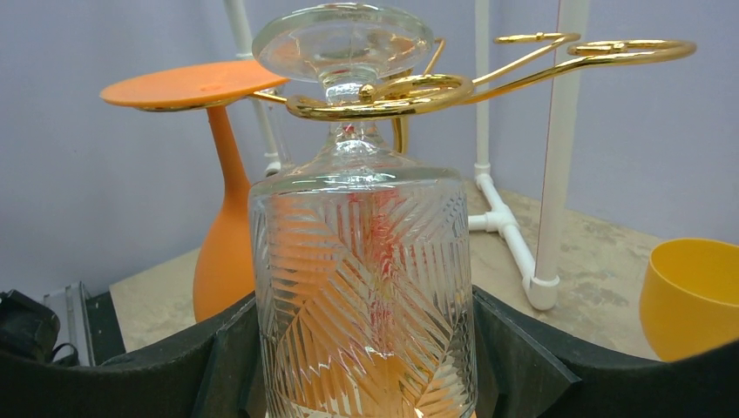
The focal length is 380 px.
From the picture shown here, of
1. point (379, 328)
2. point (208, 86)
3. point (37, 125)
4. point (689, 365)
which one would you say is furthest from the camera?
point (37, 125)

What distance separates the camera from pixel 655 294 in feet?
0.943

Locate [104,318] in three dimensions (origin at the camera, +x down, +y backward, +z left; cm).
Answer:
(15.8, -56.9, 41.4)

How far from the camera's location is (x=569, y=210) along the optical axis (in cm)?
68.4

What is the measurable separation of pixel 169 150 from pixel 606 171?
74.7 cm

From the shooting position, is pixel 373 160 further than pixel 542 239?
No

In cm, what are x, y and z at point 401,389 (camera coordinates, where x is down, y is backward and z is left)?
(4.4, -9.5, -0.6)

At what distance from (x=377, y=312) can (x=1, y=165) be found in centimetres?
70.2

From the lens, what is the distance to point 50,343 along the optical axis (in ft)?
1.233

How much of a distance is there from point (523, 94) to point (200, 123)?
0.589m

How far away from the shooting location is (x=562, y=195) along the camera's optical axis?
40.2 centimetres

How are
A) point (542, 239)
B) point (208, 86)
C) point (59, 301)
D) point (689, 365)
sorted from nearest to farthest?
point (689, 365) → point (208, 86) → point (542, 239) → point (59, 301)

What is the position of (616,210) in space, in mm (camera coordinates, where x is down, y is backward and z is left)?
(-7, -625, -399)

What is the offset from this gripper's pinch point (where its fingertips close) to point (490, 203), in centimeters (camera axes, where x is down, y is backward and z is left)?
(-4.6, -55.0, -21.1)

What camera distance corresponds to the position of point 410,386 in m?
0.095

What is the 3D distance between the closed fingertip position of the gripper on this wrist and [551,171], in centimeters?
31.1

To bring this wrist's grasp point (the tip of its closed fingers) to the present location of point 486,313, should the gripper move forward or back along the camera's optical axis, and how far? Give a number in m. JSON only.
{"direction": "back", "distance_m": 0.043}

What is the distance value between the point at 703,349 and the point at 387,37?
1.065 feet

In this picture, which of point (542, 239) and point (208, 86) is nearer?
point (208, 86)

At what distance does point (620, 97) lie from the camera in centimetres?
56.3

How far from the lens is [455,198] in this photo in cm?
9.9

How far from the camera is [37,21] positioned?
0.515m

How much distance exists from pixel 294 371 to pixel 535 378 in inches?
2.24

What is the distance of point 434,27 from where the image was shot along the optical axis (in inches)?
30.70

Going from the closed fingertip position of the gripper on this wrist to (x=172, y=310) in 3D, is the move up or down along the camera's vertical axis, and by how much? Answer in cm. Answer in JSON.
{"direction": "down", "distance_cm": 11.8}

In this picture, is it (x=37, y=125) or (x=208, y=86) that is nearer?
(x=208, y=86)

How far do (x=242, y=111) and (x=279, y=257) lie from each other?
704 millimetres
